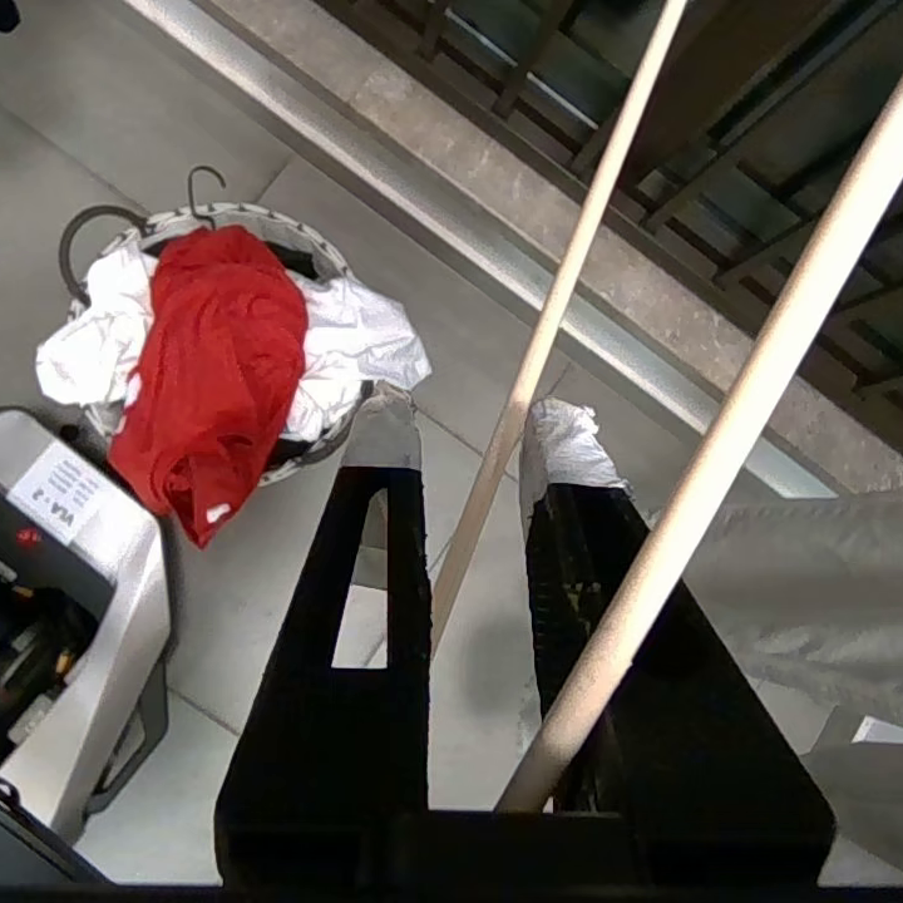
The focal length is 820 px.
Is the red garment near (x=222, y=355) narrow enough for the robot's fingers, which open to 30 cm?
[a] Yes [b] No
[a] Yes
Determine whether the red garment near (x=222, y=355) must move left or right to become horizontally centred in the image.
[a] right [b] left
[a] right
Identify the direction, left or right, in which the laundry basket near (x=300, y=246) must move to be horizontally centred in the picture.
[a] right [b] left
[a] right
